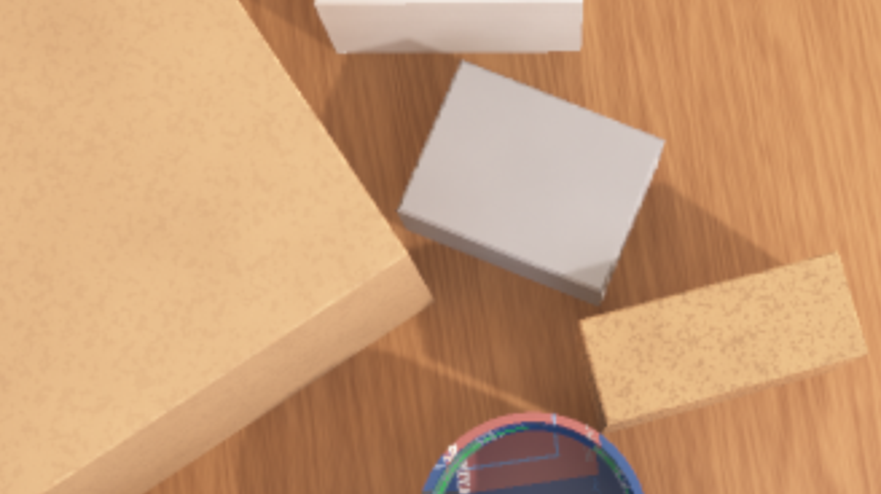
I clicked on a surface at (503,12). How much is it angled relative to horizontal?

88°

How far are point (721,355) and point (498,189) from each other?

0.092 m

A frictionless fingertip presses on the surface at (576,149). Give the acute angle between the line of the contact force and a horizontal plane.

90°

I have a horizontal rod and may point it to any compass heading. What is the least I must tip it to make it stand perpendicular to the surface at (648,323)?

90°

